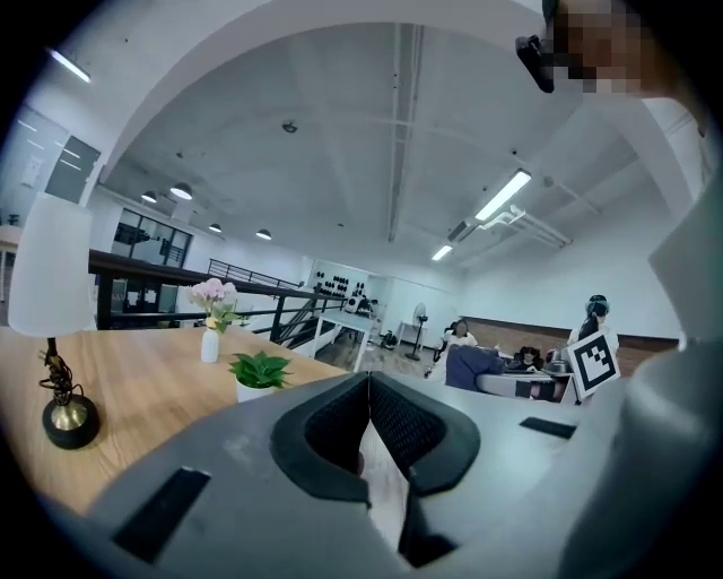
Q: I'd like the distance from the camera to the point at (476, 223). Roughly is fine.
A: 2.4 m
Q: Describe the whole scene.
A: A gray gripper with black textured pads fills the bottom of the view, beside a wooden table holding a white-shaded lamp, pink flowers in a white vase and a leafy potted plant. Behind it are a black railing, a pale table, a standing fan and a couple of people near a sofa. The room has white walls and a high ceiling with bright lights.
Q: What's the spatial distance between the point at (348, 153) and the plant @ (260, 374)? Roughly is fine.
A: 3.3 m
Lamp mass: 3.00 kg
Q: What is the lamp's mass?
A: The lamp's mass is 3.00 kg.
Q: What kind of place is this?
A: It is a bright, open indoor workspace with white walls and black railings.
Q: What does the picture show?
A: A fisheye view past a gripper shows a wooden table with a lamp, flowers and a green plant in a large white room.
Q: How far away from the viewer does the plant @ (260, 374) sit? Roughly is fine.
A: 0.3 m
